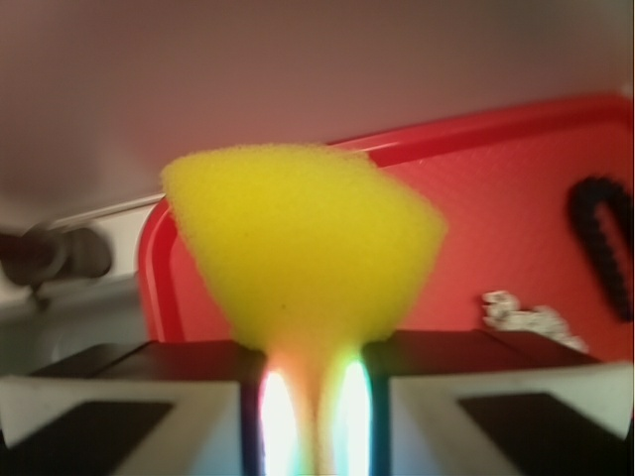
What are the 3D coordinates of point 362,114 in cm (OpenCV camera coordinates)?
(4.0, -8.5, 21.5)

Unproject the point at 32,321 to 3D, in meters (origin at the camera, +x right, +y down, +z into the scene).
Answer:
(-0.226, 0.066, 0.256)

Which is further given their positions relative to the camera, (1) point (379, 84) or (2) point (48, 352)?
(2) point (48, 352)

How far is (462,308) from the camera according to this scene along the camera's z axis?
224 millimetres

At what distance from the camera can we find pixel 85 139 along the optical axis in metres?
0.188

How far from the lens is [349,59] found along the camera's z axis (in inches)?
6.77

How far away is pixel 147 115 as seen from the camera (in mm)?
182

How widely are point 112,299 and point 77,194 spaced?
85 mm

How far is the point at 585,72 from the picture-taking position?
0.671 ft

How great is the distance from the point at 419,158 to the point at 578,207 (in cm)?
12.0

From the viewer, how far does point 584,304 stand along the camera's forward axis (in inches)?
8.70

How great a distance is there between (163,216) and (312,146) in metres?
0.119

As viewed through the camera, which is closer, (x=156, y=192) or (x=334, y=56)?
(x=334, y=56)

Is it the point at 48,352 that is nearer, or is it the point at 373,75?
the point at 373,75

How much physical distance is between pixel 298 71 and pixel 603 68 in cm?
22.0

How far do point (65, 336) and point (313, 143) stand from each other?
251 millimetres

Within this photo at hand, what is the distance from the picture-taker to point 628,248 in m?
0.221

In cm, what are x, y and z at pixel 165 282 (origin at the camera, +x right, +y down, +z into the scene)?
(-9.8, 2.8, 23.4)

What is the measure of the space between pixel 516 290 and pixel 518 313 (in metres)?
0.028

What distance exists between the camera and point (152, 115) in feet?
0.598

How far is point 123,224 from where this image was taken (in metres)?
0.259
